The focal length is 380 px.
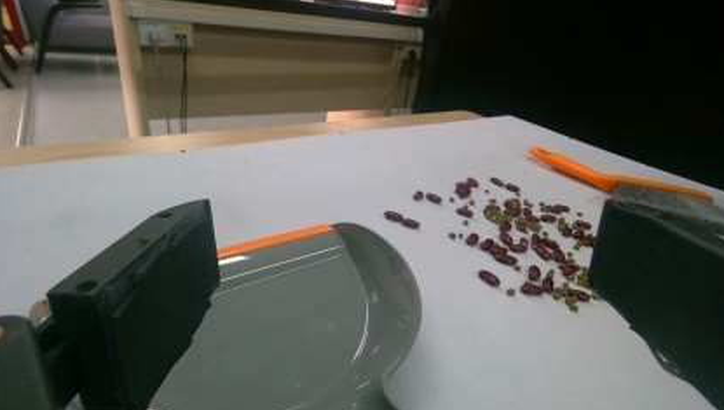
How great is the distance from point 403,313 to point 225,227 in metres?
0.153

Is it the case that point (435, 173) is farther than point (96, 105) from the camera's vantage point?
No

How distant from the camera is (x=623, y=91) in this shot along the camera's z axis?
1.042 metres

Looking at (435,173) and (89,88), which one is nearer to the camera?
(435,173)

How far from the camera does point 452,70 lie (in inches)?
59.16

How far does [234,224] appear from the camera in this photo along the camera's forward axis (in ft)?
0.937

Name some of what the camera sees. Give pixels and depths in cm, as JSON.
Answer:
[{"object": "white plug box", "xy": [163, 32], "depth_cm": 130.8}]

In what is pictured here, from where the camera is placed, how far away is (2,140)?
183.7 cm

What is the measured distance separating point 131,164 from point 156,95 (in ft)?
4.018

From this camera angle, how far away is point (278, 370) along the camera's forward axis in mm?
181

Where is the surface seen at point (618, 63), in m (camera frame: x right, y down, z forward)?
(0.713, -0.393, 1.044)

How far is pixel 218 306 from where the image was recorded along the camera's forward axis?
21.0 centimetres

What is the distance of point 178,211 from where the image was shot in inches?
3.19

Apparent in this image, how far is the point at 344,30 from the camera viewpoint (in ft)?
5.281

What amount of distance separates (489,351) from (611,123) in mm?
1127

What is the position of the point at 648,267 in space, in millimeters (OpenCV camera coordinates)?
(59, 13, 77)

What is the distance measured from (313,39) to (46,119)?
1.699 metres

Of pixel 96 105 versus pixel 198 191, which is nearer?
pixel 198 191
